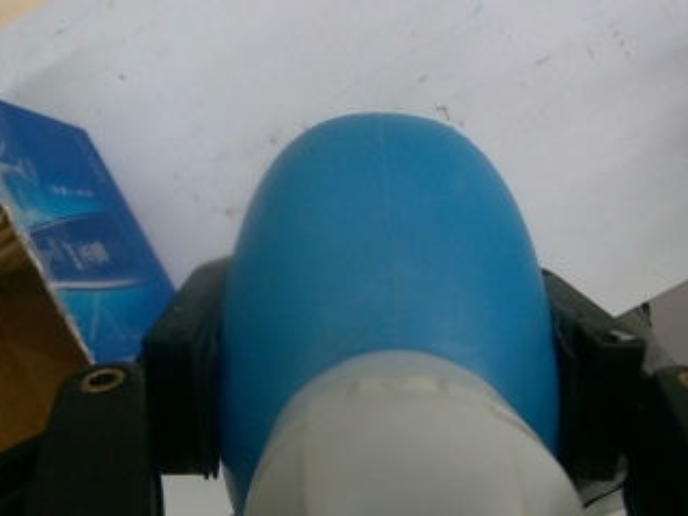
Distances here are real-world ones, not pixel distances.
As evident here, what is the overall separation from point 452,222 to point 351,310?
0.03m

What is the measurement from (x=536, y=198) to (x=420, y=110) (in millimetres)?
132

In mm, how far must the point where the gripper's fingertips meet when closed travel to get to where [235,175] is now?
335

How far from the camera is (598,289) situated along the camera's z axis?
440mm

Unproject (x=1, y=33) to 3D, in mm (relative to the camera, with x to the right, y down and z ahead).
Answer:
(-312, -204, 406)

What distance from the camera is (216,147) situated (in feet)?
1.37

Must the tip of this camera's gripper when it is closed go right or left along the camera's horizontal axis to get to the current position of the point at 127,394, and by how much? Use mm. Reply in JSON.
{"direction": "left", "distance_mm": 34}

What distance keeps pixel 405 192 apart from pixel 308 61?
37.1 cm

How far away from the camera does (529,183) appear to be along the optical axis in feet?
1.41

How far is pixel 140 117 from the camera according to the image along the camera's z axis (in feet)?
1.36

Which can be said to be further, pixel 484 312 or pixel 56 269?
pixel 56 269

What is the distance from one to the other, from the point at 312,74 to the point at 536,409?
39.1 cm

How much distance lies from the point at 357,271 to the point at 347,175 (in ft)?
0.07

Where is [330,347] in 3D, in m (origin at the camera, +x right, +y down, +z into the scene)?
(-0.002, 0.013, 0.070)

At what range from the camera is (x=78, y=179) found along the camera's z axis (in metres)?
0.35

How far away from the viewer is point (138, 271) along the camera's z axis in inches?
14.72

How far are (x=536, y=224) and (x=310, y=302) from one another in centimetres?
40.4

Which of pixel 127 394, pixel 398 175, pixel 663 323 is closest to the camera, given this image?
pixel 127 394

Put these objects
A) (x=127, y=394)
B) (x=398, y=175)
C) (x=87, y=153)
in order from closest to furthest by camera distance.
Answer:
(x=127, y=394), (x=398, y=175), (x=87, y=153)

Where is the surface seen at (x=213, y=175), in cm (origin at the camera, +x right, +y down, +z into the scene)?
(-11.9, -7.6, 42.1)

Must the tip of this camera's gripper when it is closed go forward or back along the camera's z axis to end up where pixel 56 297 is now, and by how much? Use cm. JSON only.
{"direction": "forward", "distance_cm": 14.8}

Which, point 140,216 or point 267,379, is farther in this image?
point 140,216

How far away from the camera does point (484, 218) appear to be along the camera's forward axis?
0.09m

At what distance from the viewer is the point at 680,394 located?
65mm

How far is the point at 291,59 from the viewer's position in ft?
1.35

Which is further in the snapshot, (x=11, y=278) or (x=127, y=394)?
(x=11, y=278)

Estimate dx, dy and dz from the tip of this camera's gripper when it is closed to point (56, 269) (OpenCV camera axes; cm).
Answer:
(-17.7, 0.0, 15.8)
